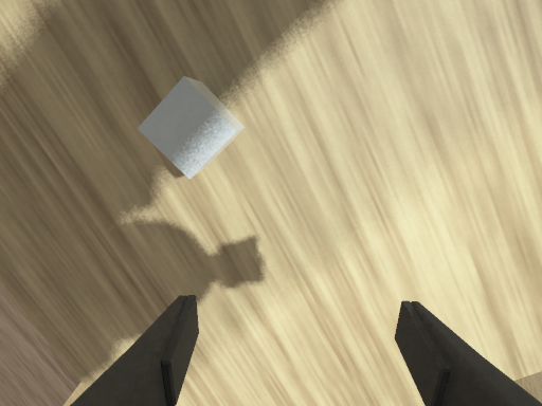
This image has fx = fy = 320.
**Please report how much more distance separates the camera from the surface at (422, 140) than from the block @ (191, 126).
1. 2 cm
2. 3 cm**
2

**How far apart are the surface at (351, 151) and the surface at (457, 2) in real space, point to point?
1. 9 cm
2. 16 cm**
1

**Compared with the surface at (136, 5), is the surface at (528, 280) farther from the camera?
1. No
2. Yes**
2

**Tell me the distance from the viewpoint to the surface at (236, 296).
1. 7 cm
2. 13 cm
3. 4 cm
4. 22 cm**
4

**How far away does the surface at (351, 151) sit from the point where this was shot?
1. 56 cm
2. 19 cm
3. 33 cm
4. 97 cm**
2

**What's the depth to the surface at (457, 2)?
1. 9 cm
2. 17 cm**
2

